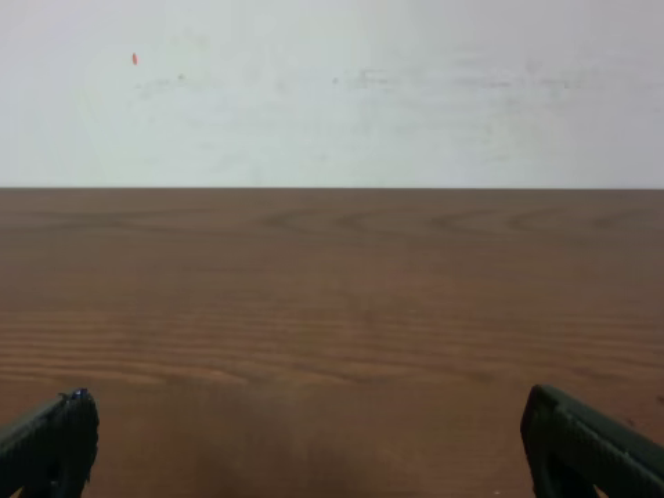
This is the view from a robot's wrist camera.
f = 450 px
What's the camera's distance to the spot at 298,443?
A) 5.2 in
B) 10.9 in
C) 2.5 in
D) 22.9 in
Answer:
B
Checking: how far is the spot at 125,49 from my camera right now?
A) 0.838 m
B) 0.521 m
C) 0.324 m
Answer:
B
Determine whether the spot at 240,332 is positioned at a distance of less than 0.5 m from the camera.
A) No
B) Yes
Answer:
B
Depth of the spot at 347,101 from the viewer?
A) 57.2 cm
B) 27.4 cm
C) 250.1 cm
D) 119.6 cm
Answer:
A
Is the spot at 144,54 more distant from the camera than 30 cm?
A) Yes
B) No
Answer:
A
